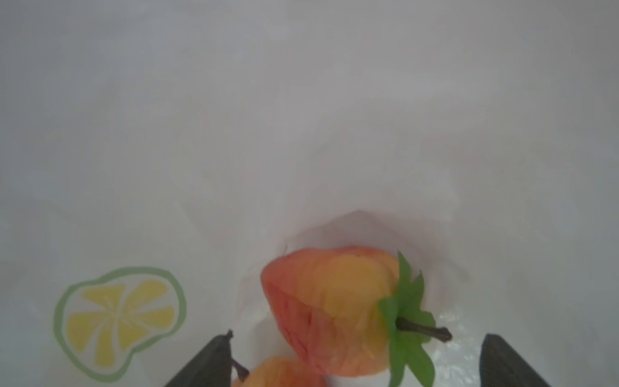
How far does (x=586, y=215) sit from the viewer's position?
0.114 m

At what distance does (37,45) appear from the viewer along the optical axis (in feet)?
0.986

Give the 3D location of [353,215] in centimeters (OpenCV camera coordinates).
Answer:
(2.6, 1.2, 17.3)

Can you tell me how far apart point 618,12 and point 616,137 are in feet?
0.160

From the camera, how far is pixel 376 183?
0.163 m

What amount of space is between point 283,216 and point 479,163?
11.5cm

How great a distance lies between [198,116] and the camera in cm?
24.9

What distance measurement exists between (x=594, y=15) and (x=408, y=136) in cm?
8.9

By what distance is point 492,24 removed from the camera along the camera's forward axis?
5.41 inches

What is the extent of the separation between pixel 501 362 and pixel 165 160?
0.265 meters

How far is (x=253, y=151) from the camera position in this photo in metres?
0.213

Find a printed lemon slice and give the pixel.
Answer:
[121, 321]

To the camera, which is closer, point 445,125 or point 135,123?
point 445,125

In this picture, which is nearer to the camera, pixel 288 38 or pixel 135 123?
pixel 288 38

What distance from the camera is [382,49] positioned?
0.165 meters

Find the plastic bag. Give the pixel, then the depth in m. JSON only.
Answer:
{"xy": [212, 83], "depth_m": 0.239}

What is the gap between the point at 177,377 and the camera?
0.081 m

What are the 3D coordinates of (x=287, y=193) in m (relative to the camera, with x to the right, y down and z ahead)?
(-0.012, 0.000, 0.195)

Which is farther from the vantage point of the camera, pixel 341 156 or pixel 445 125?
pixel 341 156
